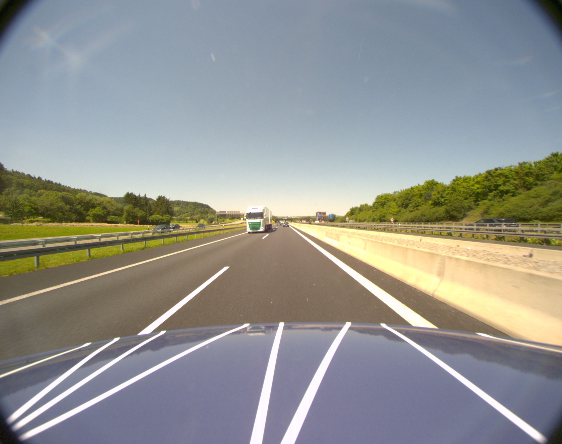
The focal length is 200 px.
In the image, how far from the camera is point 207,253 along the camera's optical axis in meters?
11.0

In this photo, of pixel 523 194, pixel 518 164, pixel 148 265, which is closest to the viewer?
pixel 148 265

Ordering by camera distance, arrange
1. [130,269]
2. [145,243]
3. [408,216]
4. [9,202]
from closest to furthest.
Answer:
[130,269] < [145,243] < [9,202] < [408,216]

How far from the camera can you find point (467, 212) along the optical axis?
4488 centimetres

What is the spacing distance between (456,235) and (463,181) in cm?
4403

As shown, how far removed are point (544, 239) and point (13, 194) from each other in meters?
91.4

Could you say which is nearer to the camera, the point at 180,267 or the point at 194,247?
the point at 180,267

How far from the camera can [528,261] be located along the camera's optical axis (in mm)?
4412

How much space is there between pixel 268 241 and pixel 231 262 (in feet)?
26.5

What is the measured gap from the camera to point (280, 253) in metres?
10.2

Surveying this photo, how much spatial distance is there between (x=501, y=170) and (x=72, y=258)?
66369 millimetres

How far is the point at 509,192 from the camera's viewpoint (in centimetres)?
3818

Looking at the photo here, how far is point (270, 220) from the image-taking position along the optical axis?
1545 inches

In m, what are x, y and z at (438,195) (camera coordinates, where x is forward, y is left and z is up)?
(52.98, -41.90, 7.62)

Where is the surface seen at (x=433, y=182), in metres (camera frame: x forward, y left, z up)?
(63.80, -48.79, 13.43)

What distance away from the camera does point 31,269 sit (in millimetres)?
7901

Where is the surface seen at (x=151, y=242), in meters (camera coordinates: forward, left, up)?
(17.46, 11.55, -1.66)

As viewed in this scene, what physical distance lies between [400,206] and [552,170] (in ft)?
131

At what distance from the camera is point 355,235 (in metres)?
13.1

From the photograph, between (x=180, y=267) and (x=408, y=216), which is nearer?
(x=180, y=267)

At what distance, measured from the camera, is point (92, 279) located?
629cm

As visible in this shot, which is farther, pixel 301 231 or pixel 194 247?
pixel 301 231

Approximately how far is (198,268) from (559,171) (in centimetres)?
5797
